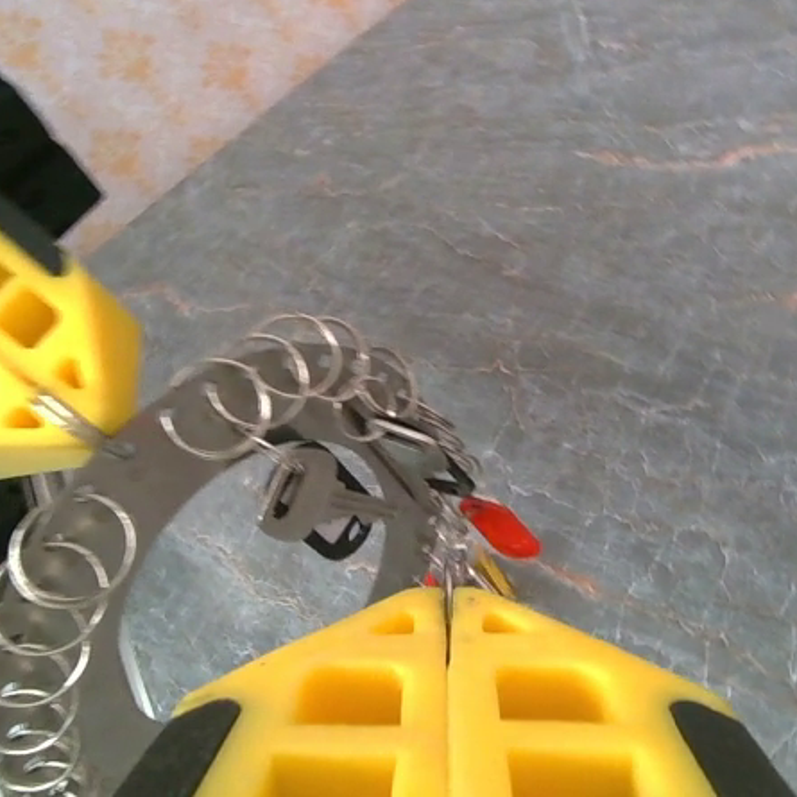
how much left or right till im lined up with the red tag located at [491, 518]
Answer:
13 mm right
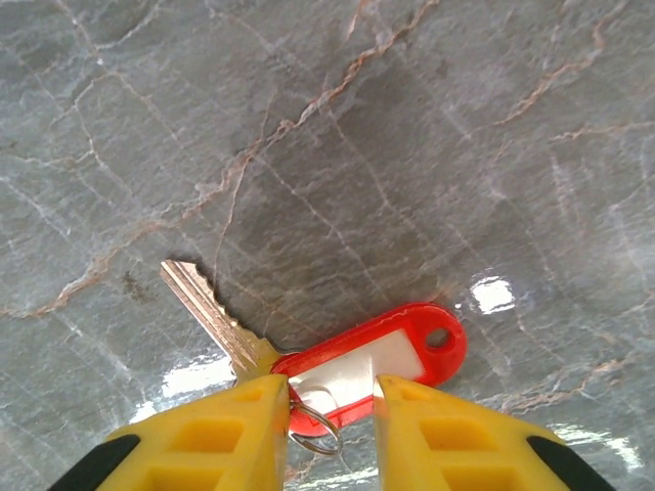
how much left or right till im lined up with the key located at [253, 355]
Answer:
19 mm left
